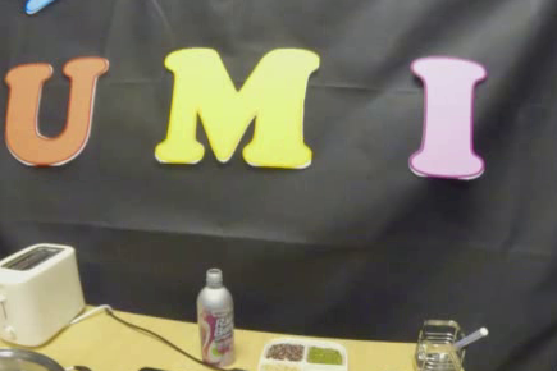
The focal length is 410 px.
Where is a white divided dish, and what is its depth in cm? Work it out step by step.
Location: (300, 363)
Opposite edges: (258, 363), (346, 363)
Size in the image = 346 − 258 = 88 px
Physical size ≈ 16.1 cm
Distance from the camera = focal length × physical size / size in the image = 410 × 16.1 / 88 = 75.0 cm
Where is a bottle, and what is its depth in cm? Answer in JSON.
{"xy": [214, 306], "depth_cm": 67.6}
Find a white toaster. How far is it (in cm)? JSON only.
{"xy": [32, 284], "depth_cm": 62.2}
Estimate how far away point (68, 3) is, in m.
0.75
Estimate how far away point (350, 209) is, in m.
0.89
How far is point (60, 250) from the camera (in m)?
0.76
